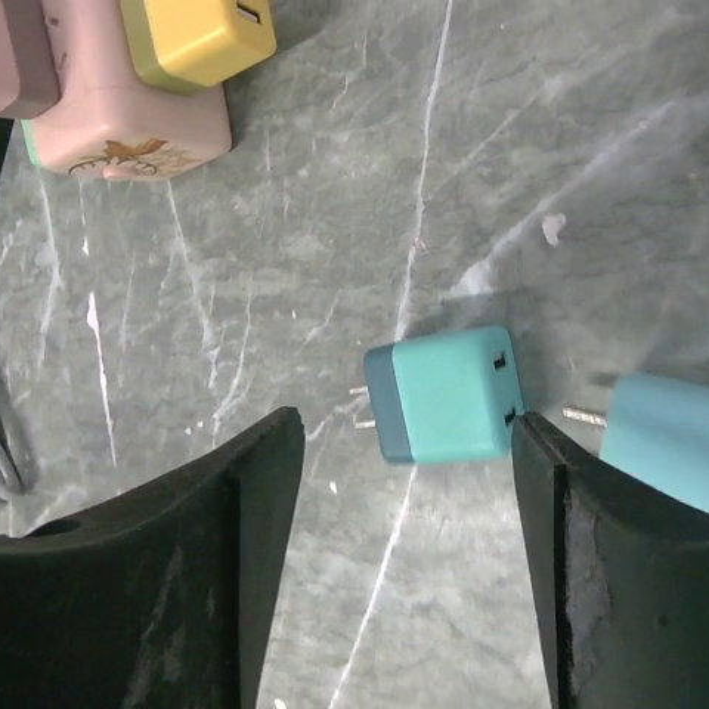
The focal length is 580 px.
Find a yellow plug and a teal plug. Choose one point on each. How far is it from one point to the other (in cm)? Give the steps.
Yellow plug: pixel (201, 39), depth ≈ 18.5 cm
Teal plug: pixel (442, 395), depth ≈ 18.2 cm
Difference across the image ≈ 13.8 cm
Depth difference = 18.5 − 18.2 = 0.3 cm
Distance = √(difference across the image² + depth difference²) = √(13.8² + 0.3²) = 13.8 cm
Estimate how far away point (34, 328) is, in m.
0.35
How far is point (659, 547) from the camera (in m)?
0.07
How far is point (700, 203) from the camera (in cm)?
16.2
